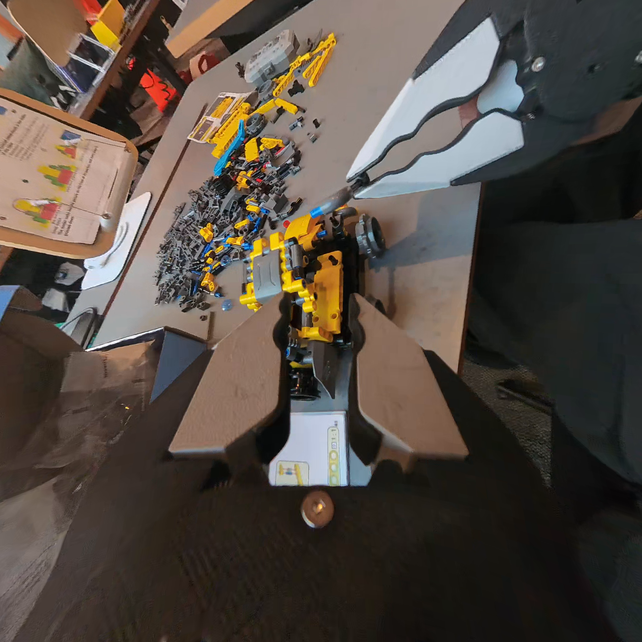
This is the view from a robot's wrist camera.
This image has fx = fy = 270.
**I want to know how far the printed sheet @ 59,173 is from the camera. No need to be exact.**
18 inches

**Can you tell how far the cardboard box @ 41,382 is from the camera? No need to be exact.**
10 inches

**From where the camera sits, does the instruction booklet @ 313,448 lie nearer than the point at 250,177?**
yes

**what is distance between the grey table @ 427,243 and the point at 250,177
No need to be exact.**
12 inches

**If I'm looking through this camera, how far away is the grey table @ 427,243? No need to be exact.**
9 inches

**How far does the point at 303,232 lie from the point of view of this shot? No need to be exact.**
9 inches

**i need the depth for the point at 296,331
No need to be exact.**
8 inches

